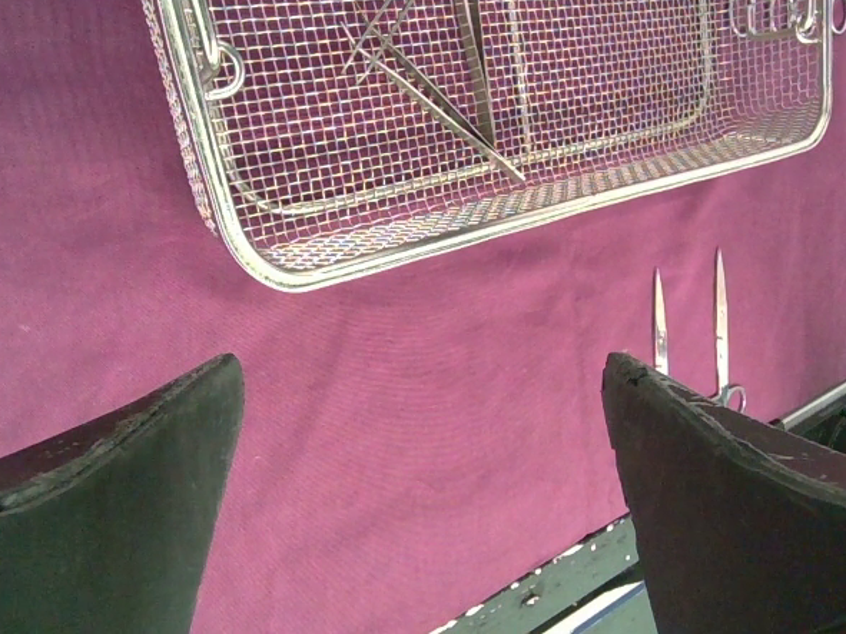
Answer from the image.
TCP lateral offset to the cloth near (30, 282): 14 cm to the left.
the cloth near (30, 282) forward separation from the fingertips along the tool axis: 6 cm.
